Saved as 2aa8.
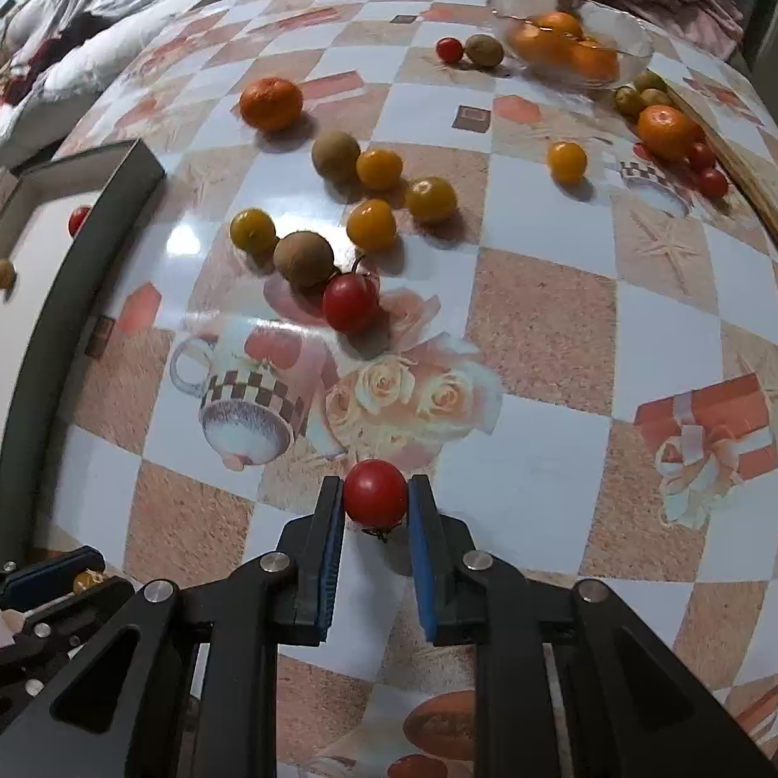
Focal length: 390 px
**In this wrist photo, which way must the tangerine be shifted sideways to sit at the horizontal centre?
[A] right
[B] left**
A

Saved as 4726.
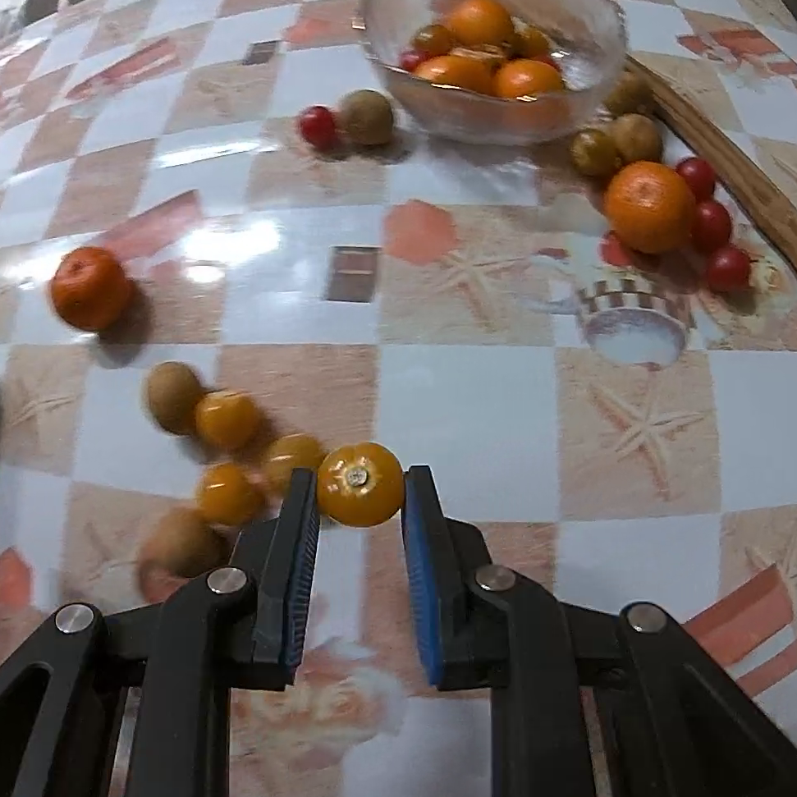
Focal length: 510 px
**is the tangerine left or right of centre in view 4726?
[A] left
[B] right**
B

